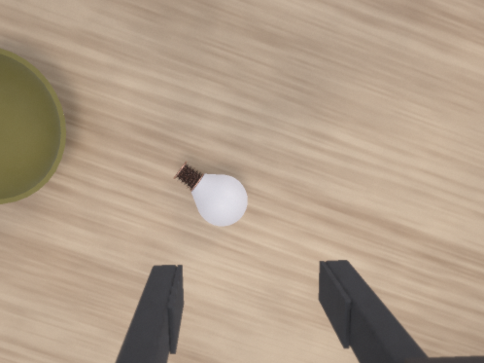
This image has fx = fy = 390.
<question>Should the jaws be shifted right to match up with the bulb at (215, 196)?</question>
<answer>No</answer>
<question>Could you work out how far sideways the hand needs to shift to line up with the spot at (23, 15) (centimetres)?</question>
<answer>12.9 centimetres left</answer>
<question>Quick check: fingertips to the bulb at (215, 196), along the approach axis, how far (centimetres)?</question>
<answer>Around 10.1 centimetres</answer>
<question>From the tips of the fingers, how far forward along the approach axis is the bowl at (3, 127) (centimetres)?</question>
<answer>Around 13.1 centimetres</answer>
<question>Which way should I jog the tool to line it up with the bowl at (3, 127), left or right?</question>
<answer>Left</answer>
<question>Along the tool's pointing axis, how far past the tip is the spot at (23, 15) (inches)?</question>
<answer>Around 5.3 inches</answer>
